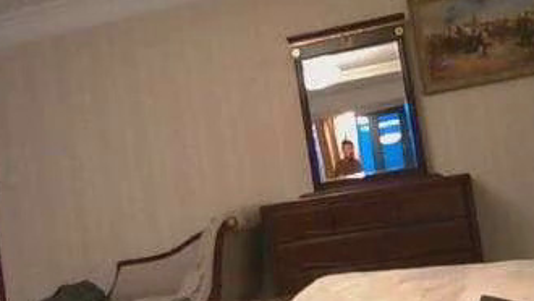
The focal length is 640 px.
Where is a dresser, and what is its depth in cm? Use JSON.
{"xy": [413, 220], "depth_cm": 319.6}
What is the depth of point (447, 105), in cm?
361.1
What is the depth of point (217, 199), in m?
3.898
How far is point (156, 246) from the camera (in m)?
3.980
